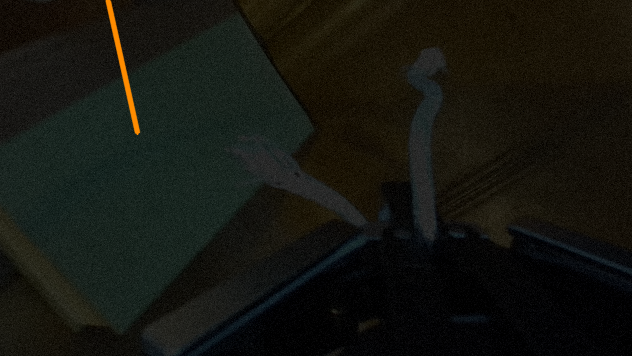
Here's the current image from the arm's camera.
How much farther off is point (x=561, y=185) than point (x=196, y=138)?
Roughly 8.9 cm farther from the camera.
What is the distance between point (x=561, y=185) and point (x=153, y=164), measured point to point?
approx 32.8 cm
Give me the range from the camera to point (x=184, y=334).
Looks like 9.1 cm.
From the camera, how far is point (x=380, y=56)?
38.5 cm.
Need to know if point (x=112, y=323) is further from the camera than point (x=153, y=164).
nope
